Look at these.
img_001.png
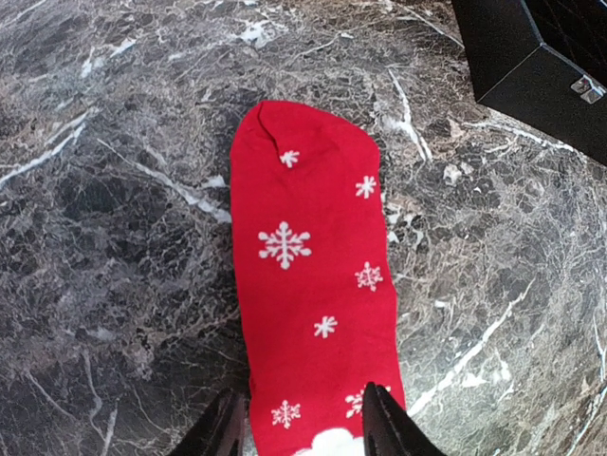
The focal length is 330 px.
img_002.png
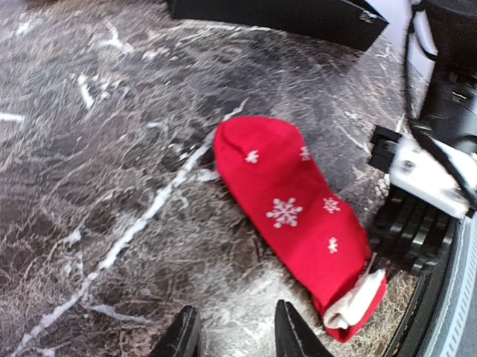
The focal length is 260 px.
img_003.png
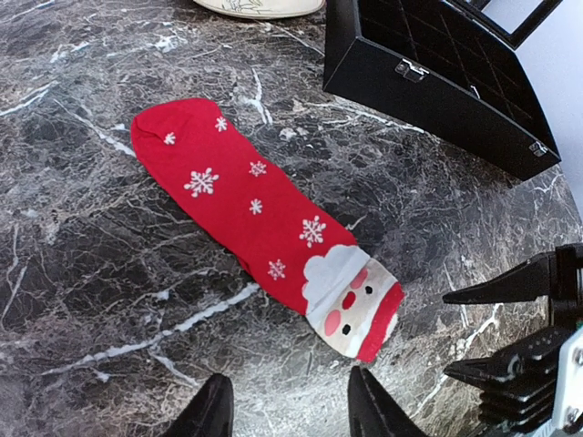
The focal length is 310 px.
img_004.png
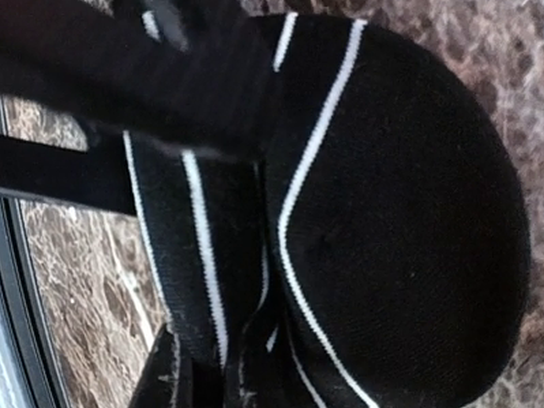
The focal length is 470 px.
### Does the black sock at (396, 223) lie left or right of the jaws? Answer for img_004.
right

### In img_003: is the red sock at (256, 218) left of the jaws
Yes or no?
yes

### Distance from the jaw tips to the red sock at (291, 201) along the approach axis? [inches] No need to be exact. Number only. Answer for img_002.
4

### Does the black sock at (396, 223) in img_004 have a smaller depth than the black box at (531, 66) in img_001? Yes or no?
yes

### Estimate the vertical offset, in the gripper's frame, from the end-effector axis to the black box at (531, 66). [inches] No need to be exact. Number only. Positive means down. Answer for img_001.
-5

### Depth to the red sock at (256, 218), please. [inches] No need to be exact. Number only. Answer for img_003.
9

